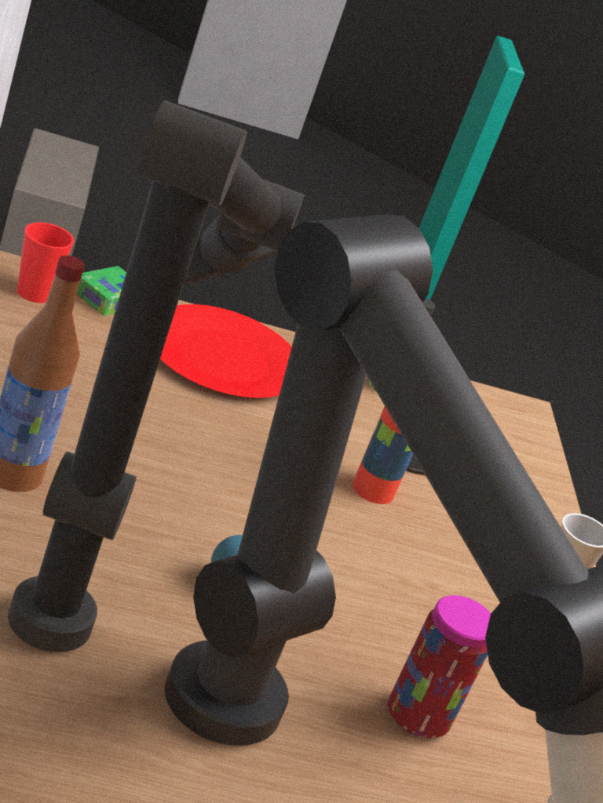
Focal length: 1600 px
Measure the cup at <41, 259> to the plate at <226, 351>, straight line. 1.0 feet
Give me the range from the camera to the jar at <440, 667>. 5.7 feet
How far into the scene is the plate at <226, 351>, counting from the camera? 7.7 feet
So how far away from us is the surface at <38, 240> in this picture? 7.5 feet
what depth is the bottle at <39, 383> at 6.0 feet
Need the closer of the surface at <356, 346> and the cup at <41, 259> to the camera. The surface at <356, 346>
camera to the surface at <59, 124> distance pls 16.6 feet
